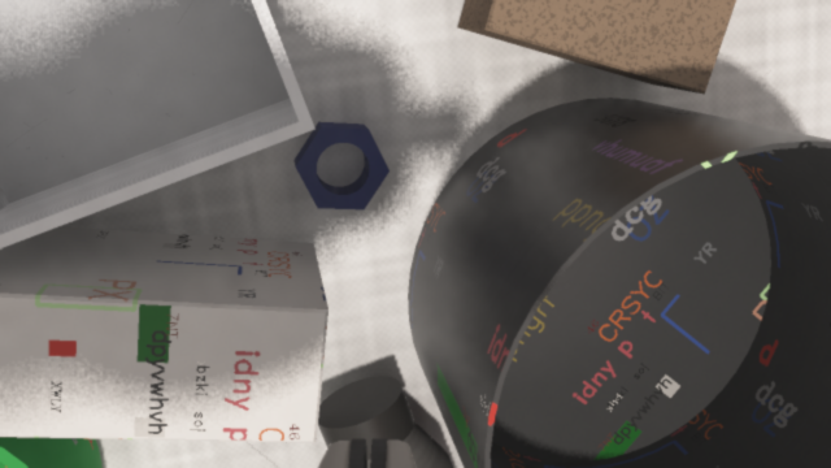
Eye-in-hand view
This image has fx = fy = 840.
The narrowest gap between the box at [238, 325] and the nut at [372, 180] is 1.5 cm.
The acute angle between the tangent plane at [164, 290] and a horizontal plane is 90°.
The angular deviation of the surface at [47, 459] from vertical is 0°.
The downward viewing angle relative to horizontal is 72°.
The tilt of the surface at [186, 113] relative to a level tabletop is 0°.
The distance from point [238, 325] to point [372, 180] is 7.3 cm.
